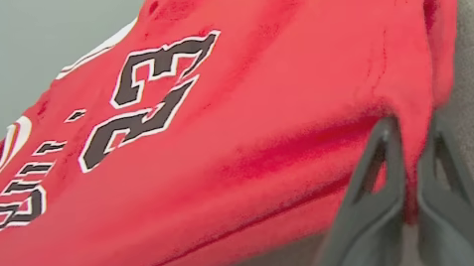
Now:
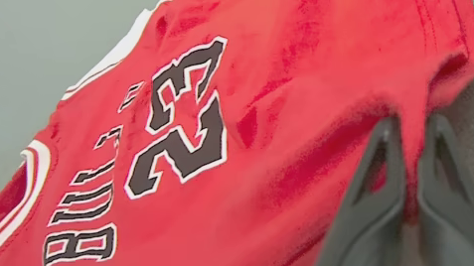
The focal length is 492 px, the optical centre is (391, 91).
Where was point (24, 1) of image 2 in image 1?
out of view
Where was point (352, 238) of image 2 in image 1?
on the gripper
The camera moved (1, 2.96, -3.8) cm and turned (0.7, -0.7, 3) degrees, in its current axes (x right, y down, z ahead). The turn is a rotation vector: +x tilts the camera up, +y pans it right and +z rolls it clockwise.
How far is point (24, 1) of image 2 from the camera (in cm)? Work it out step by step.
Match in image 1: out of view, so can't triangulate
Estimated depth ≈ 81.0 cm
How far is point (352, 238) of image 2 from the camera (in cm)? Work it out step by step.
Match in image 1: it moves with the camera, so can't triangulate
Estimated depth ≈ 7.4 cm
